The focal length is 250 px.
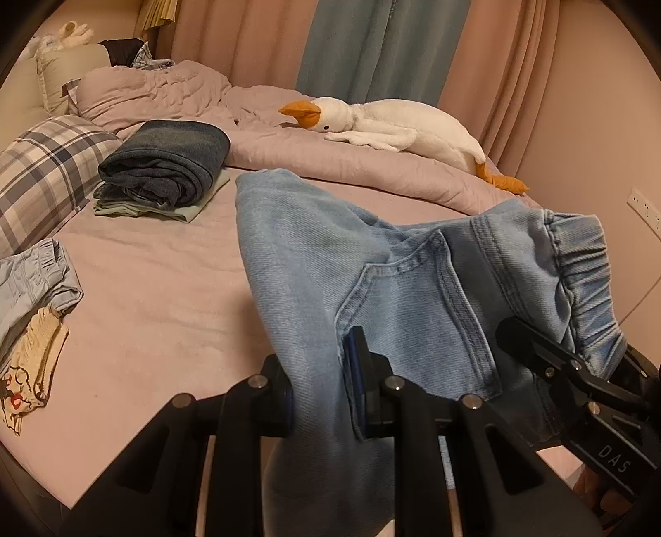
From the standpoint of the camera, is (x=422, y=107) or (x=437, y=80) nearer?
(x=422, y=107)

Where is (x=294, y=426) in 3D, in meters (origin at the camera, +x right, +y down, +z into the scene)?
(-0.012, 0.052, 0.072)

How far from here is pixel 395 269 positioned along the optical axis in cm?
12.5

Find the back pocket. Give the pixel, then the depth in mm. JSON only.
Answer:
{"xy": [417, 298], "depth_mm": 122}

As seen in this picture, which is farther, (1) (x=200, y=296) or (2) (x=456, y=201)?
(2) (x=456, y=201)

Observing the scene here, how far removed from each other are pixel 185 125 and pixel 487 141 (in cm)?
154.7

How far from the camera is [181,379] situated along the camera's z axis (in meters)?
0.19

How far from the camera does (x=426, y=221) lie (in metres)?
0.51

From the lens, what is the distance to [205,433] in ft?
0.20

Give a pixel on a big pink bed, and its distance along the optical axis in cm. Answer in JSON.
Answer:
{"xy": [165, 289], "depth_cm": 25.1}

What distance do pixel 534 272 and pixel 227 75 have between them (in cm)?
144.3

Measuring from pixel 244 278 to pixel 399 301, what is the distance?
0.22 m

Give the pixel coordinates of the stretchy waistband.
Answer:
(578,264)

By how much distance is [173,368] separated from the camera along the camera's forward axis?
0.631 ft

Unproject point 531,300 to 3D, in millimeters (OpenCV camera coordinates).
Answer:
(88, 13, 86)

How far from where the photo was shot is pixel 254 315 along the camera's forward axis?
10.25 inches

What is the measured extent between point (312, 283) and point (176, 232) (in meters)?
0.32

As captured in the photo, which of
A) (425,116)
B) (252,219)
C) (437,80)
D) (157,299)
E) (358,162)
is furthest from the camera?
(437,80)

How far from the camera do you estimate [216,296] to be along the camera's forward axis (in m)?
0.27

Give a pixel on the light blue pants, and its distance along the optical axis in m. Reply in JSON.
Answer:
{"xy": [372, 256], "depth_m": 0.125}

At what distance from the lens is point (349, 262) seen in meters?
0.12
